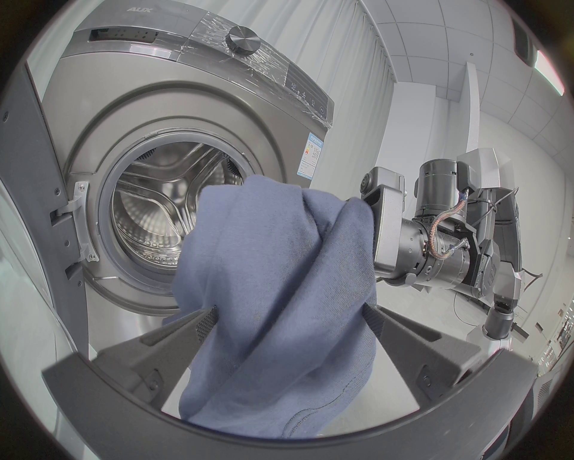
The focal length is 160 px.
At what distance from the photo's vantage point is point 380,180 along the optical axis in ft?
0.400

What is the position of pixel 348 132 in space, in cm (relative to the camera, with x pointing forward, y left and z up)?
(135.5, -62.6, 97.6)

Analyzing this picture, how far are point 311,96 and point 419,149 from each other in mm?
2550

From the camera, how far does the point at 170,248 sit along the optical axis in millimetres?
485

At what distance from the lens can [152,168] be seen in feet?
1.177

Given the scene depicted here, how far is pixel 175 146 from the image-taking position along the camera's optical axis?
380mm

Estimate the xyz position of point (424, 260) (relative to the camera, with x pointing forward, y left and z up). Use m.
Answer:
(0.098, -0.111, -0.025)

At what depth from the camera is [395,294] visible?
3.663ft

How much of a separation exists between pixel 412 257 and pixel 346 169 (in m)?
1.753

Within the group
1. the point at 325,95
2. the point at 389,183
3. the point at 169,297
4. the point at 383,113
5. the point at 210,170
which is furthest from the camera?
the point at 383,113

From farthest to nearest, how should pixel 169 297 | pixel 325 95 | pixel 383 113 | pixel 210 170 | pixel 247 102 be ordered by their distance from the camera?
pixel 383 113 → pixel 210 170 → pixel 325 95 → pixel 169 297 → pixel 247 102

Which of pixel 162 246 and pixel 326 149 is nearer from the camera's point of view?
pixel 162 246

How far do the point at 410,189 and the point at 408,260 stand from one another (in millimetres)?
2533

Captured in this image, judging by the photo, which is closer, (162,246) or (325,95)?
(325,95)

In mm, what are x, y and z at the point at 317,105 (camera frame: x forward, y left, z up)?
(306, -73, 294)

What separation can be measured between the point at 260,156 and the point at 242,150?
43 mm

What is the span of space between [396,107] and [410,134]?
1.777 feet

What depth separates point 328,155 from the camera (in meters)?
1.306

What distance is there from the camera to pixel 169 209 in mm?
444

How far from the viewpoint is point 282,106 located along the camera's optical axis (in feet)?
0.853

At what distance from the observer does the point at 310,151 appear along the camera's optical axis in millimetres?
366

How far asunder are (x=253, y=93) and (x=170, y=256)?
55.6 centimetres

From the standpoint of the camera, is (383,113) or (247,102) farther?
(383,113)
